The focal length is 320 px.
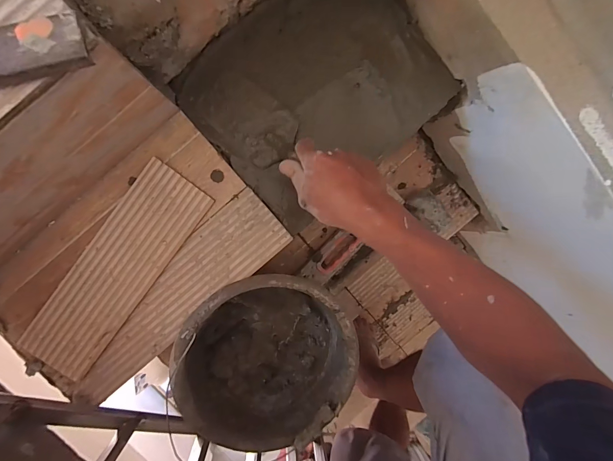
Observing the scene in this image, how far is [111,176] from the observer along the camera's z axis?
1.457 feet

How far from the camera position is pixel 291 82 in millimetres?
456

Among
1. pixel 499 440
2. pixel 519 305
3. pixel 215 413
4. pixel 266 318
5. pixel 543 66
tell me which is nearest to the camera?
pixel 519 305

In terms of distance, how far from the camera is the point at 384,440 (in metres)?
0.771

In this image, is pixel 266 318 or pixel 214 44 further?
pixel 266 318

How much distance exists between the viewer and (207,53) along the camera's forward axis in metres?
0.444

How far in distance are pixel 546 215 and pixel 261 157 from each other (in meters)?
0.477

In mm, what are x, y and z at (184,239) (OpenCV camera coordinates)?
(-172, 13, 453)

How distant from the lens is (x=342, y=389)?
0.516 m

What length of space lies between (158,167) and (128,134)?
5.4 cm

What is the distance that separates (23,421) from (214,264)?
0.299 meters

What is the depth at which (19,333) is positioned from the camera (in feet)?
1.480

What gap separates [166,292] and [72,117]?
0.258 m

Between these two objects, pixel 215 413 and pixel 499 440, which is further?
pixel 215 413

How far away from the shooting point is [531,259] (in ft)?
2.231

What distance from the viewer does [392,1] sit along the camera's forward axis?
0.459m

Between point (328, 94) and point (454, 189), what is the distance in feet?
1.315

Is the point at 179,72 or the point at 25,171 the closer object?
the point at 25,171

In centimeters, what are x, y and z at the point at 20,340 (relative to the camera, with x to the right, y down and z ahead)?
(-40.0, 15.4, 44.8)

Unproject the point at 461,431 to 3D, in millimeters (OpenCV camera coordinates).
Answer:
(222, 287, 463)

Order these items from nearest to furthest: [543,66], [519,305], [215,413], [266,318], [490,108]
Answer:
[519,305]
[543,66]
[490,108]
[215,413]
[266,318]

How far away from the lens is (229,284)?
457mm

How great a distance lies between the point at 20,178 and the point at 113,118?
4.11 inches
